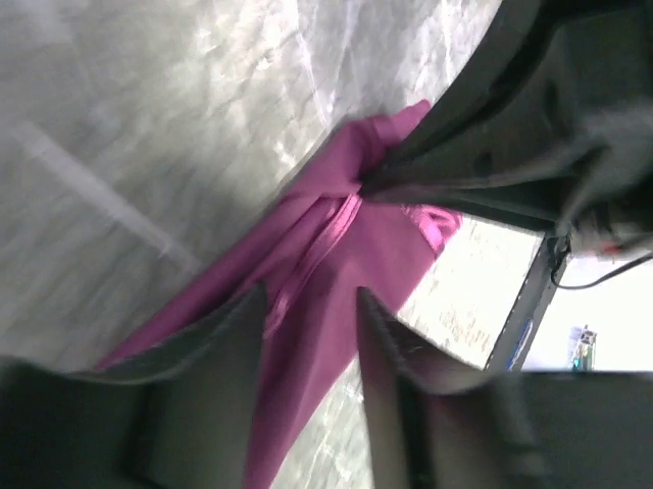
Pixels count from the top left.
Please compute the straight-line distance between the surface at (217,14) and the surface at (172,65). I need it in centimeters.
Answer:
About 2.3 centimeters apart.
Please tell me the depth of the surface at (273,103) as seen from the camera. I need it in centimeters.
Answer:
The surface at (273,103) sits about 14.4 centimeters away.
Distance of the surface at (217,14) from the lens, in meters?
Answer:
Somewhere near 0.122 meters.
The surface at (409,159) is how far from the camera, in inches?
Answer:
Roughly 5.6 inches from the viewpoint.
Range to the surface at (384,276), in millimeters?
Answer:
About 199 millimeters.
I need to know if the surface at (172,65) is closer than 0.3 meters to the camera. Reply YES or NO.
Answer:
YES
